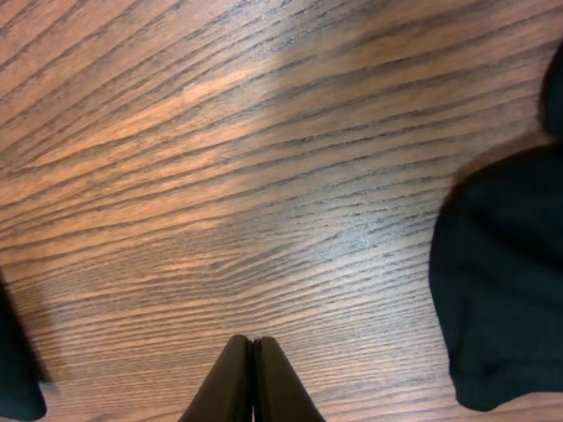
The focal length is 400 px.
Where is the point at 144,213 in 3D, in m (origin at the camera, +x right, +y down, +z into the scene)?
(-0.060, 0.001, 0.171)

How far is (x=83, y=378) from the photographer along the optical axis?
9.49 inches

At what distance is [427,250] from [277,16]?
0.336 ft

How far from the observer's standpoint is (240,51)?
133mm

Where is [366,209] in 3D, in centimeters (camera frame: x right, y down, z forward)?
(3.2, 0.0, 15.6)

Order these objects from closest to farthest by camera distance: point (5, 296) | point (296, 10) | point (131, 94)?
point (296, 10) < point (131, 94) < point (5, 296)

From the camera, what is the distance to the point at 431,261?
0.163 meters

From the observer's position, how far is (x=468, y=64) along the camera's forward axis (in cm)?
12.7

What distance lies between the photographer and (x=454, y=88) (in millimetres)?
130

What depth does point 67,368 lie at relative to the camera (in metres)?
0.238

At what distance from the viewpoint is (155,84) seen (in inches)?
5.59

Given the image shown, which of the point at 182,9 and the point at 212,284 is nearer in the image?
the point at 182,9

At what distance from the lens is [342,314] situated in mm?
184

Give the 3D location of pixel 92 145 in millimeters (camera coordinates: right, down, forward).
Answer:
(-77, -27, 158)

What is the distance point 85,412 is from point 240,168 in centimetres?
22.1

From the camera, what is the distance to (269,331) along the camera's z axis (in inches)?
7.73

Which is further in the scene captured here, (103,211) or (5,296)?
(5,296)

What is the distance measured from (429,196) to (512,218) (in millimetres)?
27

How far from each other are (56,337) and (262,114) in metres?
0.185

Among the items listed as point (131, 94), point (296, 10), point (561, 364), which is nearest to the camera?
point (296, 10)

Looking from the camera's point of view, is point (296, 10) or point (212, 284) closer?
point (296, 10)

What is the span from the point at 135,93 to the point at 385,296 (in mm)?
131

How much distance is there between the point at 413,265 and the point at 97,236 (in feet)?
0.461
